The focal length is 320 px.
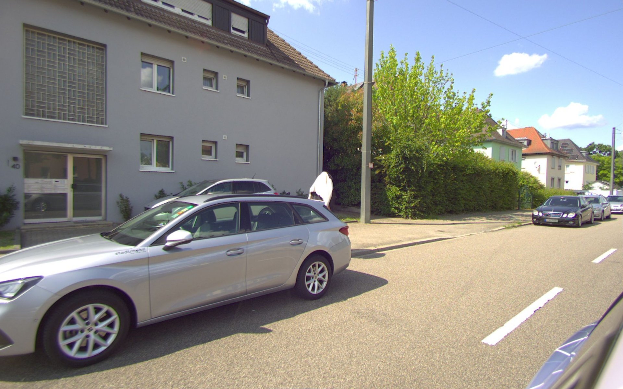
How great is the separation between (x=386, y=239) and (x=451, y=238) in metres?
2.56

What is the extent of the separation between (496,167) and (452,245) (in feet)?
53.3

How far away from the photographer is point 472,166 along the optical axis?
1984cm

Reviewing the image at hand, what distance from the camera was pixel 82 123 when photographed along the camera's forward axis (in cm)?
1022

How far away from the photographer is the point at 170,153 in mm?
12345

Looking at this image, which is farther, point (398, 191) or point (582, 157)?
point (582, 157)

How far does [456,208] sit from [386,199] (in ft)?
16.4

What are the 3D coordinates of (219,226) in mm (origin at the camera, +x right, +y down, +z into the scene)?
(-1265, 499, 4649)

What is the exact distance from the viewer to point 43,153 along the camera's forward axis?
32.7 feet

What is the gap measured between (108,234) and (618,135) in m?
64.9

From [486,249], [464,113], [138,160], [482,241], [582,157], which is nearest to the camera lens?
[486,249]

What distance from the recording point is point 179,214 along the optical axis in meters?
3.48

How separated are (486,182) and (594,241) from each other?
11.4 m

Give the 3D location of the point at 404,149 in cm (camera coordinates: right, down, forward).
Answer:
(467, -192, 1554)

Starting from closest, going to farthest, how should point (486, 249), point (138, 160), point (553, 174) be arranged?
1. point (486, 249)
2. point (138, 160)
3. point (553, 174)

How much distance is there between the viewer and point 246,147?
47.3ft

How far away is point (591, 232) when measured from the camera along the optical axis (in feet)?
40.7

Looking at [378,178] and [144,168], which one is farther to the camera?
[378,178]

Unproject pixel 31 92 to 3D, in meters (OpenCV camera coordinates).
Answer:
(-8.28, -2.84, 9.66)

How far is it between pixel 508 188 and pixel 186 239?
81.5ft

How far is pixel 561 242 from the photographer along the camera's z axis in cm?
981

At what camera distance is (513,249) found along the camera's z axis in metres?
8.57

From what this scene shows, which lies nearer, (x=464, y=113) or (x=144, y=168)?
(x=144, y=168)
